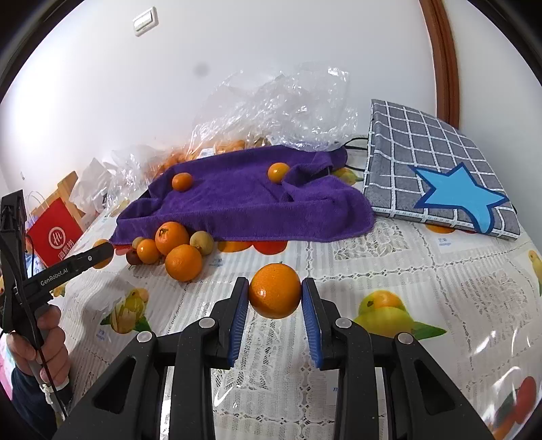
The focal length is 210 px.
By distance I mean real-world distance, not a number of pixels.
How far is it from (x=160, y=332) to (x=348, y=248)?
0.20 metres

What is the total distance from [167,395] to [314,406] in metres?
0.10

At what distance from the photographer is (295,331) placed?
142mm

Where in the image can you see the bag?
(56, 234)

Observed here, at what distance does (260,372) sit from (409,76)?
67.2 cm

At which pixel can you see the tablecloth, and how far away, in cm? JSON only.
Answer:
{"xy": [390, 267], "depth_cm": 16.7}

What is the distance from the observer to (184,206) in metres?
0.32

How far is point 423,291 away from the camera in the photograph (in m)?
0.14

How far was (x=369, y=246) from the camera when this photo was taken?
191mm

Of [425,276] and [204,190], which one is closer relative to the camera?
[425,276]

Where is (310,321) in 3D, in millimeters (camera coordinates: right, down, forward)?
(16, 41, 86)

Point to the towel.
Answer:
(244, 200)

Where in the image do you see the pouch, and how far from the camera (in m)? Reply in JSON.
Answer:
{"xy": [423, 149], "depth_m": 0.268}

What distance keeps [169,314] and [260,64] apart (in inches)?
21.98

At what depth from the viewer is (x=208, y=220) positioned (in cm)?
23.2

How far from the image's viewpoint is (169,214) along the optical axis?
0.24m

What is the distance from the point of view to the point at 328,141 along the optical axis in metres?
0.31

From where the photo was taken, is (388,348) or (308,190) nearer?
(388,348)

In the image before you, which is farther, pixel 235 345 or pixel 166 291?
pixel 166 291

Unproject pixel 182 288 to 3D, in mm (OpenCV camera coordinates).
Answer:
(-96, 60, 195)

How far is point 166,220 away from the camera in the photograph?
9.49 inches
